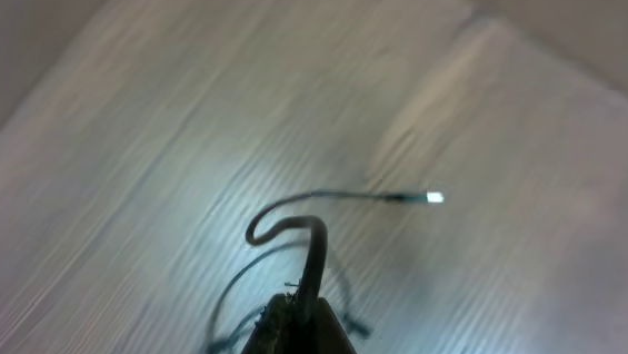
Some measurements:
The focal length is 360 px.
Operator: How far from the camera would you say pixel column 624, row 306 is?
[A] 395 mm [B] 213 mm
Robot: A
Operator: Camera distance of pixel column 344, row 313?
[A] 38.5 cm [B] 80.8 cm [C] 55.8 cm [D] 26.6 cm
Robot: A
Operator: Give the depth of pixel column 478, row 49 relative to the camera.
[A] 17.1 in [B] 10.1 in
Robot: A
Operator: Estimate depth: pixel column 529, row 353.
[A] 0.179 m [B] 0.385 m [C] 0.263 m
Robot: B
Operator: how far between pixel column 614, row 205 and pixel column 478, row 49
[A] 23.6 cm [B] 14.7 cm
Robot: A
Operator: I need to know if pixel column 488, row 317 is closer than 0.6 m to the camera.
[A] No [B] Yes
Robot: B
